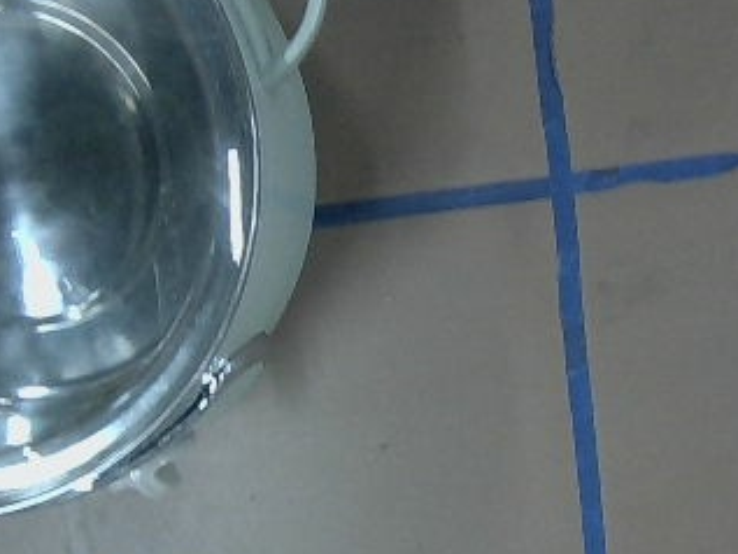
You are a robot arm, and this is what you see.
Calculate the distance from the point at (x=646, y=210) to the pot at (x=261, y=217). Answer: about 19.3 centimeters
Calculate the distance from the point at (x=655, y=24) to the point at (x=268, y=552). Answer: about 29.6 centimeters
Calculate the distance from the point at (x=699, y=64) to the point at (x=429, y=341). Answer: about 16.8 centimeters
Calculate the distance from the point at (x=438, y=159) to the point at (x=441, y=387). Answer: about 10.3 centimeters
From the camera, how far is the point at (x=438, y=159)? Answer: about 48.3 centimeters
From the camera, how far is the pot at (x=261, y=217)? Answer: about 36.7 centimeters
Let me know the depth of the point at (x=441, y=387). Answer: about 49.4 centimeters
